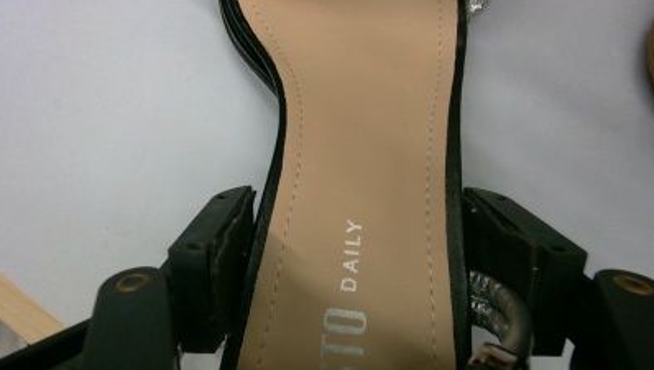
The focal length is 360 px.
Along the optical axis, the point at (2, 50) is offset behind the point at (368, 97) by 34 mm.
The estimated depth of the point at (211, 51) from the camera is 135 mm.
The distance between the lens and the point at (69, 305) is 126 mm.
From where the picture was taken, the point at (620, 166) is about 122 mm away.
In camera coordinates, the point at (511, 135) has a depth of 125 mm.
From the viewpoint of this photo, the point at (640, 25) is 127 mm away.
